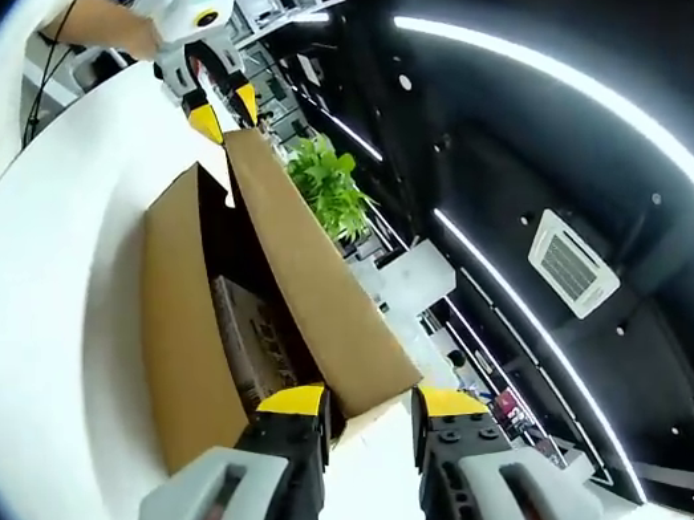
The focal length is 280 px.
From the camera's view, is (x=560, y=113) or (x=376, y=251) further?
(x=376, y=251)

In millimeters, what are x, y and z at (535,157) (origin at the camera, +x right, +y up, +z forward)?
(1683, 938, 1978)

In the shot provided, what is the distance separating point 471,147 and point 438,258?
9.132 ft

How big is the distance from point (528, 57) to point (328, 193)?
1.757m

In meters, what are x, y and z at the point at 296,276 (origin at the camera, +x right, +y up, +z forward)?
(-0.027, -0.009, 0.148)

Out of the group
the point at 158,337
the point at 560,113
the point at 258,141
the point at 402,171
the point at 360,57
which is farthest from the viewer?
the point at 402,171

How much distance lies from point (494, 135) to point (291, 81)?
14.270ft

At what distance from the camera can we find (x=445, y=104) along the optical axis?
105.55 inches

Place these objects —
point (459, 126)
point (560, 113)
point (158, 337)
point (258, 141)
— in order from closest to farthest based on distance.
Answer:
point (158, 337) < point (258, 141) < point (560, 113) < point (459, 126)

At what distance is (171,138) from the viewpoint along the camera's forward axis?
44.5cm

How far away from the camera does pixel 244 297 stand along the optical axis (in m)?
0.212

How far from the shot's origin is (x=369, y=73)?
11.667 ft

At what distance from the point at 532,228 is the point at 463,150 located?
1.229m

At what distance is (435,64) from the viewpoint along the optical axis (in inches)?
91.83

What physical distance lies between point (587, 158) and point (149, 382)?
8.193 feet

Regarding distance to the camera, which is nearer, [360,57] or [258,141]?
[258,141]

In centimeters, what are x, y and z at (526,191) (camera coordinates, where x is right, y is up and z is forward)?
(181.3, 70.4, 236.7)

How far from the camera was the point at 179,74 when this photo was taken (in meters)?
0.196

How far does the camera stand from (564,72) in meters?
1.033

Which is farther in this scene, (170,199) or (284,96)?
(284,96)

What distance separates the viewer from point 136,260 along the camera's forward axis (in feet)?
0.697

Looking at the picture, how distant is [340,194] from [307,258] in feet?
2.320

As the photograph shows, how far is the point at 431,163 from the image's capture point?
381.8 centimetres
